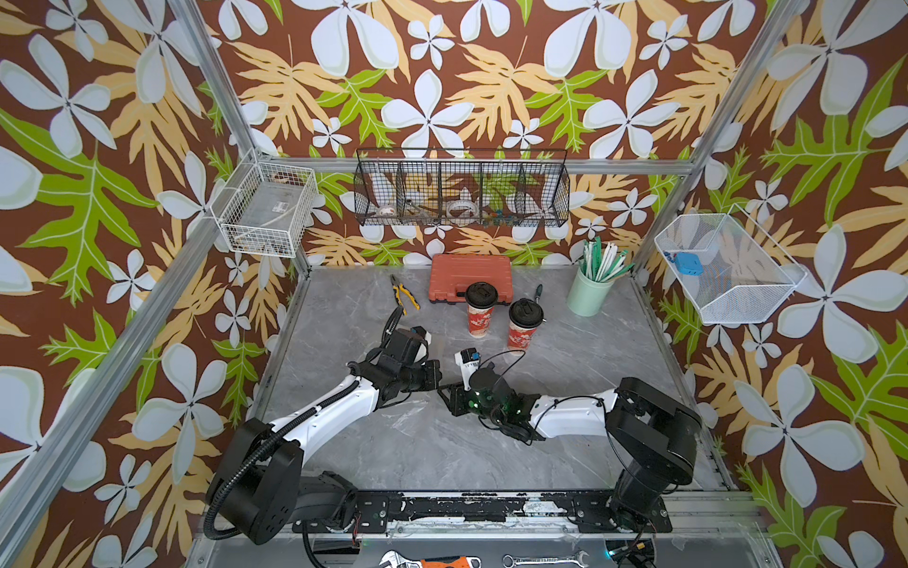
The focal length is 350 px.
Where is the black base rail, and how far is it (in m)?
(392, 511), 0.762 m
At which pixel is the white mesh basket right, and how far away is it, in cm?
(745, 277), 79.3 cm
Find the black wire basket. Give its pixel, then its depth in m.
(401, 186), 0.982 m
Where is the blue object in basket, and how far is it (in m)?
(686, 263), 0.872 m
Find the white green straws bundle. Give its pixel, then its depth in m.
(600, 261), 1.024 m
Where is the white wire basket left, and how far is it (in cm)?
(264, 208), 87.1 cm
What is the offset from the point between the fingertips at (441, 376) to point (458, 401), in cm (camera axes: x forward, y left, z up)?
-10.1, -4.2, -3.4
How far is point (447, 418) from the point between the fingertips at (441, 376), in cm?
11.9
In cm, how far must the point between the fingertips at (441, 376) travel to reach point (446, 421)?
12.5
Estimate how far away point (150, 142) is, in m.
0.629
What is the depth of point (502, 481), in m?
0.802
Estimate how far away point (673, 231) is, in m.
1.059
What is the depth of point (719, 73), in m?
0.797
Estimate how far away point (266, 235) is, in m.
0.787
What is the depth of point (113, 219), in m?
0.552
